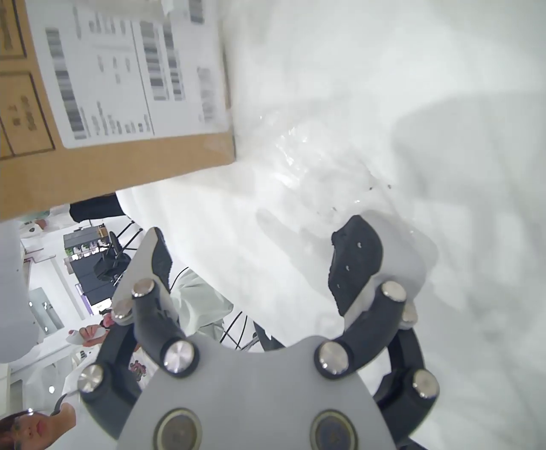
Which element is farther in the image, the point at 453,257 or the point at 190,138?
the point at 190,138

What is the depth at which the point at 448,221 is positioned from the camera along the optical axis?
0.251 ft

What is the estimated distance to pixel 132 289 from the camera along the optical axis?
0.252 feet

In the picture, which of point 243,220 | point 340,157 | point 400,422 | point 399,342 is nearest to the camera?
point 400,422

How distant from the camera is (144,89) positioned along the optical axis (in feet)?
0.335

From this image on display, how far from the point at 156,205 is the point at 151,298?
0.334 m

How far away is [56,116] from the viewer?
8.1 centimetres

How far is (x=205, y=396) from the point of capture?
49 mm

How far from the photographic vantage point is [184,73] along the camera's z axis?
0.113m

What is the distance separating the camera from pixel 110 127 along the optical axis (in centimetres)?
9.7

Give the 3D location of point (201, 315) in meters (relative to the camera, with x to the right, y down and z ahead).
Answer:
(-0.232, 0.355, 0.720)

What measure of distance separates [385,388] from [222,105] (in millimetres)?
169

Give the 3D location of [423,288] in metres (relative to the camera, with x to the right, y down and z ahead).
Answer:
(0.076, 0.034, 0.092)

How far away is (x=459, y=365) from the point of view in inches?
3.54

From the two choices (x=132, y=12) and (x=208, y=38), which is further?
(x=208, y=38)

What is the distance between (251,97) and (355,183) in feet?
0.276

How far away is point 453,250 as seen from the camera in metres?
0.079

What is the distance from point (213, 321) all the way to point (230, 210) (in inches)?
27.77

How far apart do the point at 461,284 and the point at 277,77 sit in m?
0.134

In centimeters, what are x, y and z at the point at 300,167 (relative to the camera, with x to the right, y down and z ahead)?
(2.0, -2.9, 11.9)

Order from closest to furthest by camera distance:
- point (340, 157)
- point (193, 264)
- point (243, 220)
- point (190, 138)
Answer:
point (340, 157)
point (190, 138)
point (243, 220)
point (193, 264)

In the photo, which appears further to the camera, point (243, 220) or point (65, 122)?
point (243, 220)

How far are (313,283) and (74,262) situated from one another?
4.535 meters
